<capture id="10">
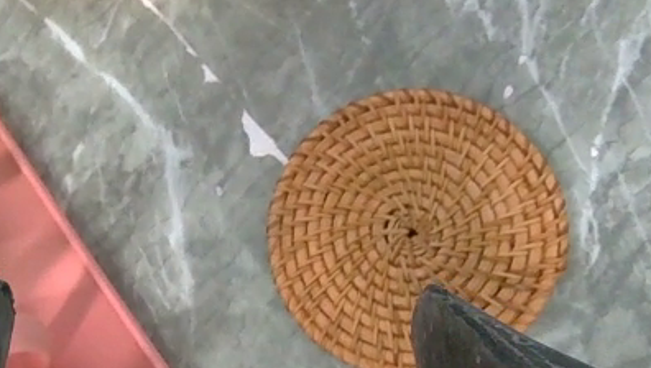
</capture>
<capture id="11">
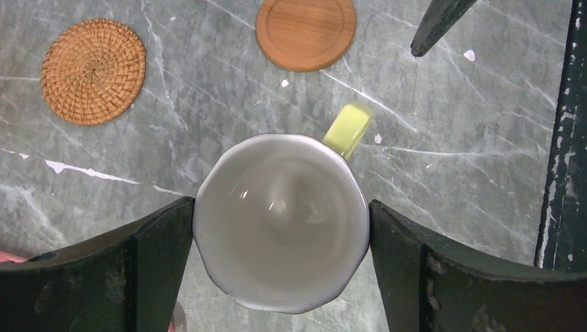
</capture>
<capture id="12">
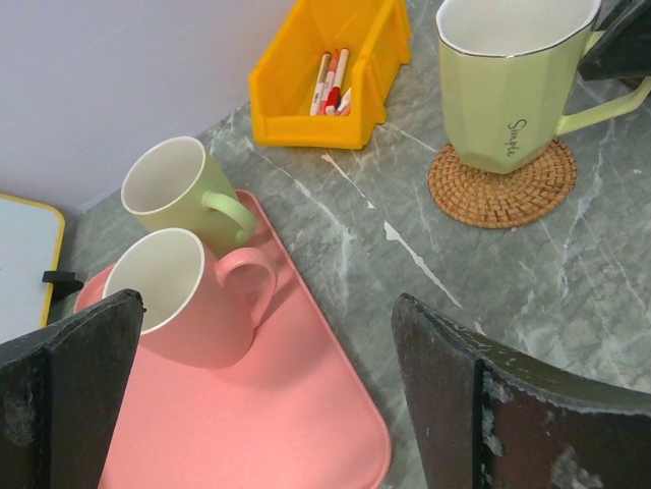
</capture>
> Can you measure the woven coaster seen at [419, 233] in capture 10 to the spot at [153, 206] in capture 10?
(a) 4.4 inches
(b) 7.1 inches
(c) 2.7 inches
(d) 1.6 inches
(a)
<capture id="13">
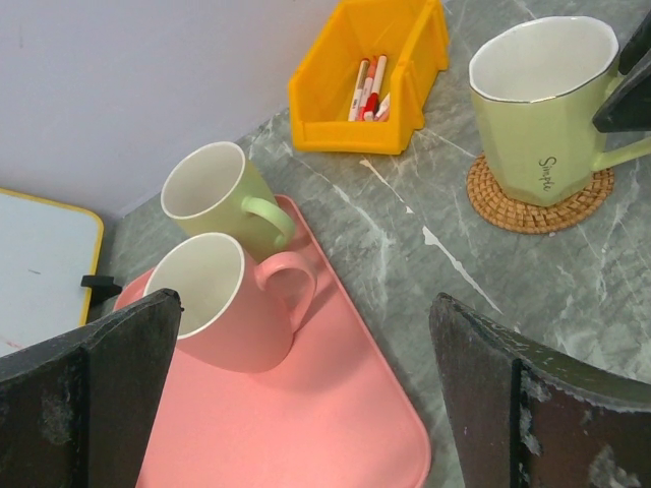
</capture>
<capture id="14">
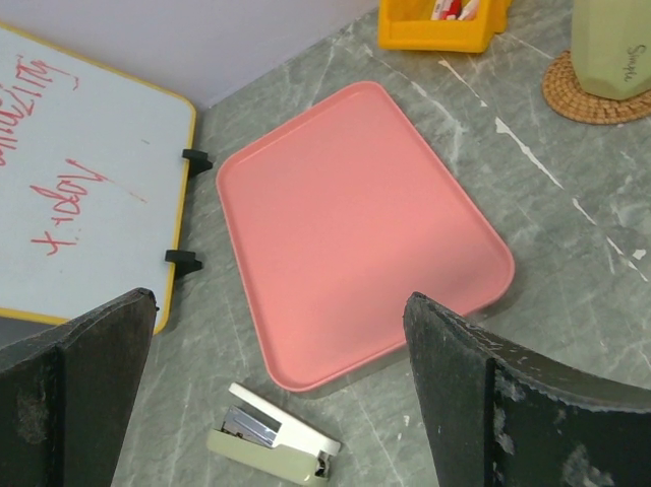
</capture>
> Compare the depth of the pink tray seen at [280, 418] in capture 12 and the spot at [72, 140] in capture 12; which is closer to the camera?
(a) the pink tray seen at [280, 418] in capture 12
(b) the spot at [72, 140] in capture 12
(a)
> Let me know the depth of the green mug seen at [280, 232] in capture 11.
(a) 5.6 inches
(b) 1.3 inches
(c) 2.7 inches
(a)
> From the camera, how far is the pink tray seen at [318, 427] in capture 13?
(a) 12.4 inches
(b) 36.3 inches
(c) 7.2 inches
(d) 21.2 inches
(a)
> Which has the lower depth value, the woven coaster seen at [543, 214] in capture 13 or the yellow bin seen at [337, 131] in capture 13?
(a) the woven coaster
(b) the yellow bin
(a)
